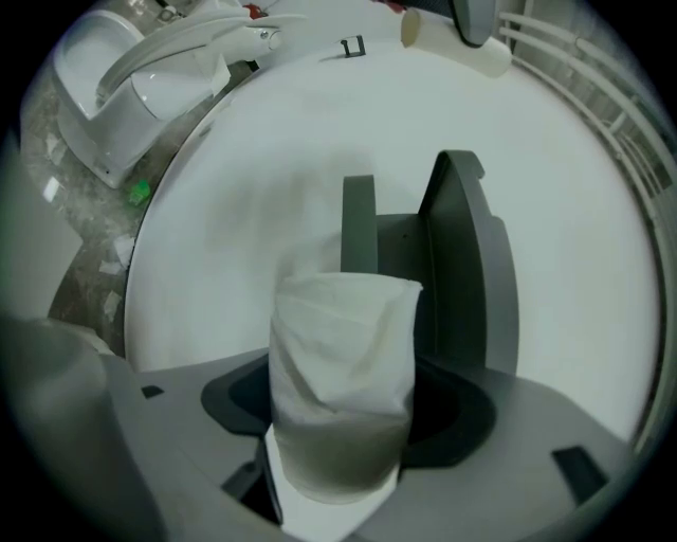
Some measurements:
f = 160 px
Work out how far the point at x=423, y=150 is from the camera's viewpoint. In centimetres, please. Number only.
18.9
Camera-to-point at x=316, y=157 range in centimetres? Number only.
21.8
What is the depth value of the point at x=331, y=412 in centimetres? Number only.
5.3
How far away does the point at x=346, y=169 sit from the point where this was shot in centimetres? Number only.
20.5
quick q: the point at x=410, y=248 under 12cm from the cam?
Nope
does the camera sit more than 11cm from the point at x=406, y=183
Yep
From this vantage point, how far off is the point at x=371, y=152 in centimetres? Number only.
20.3
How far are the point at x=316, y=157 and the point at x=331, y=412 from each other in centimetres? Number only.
28.9
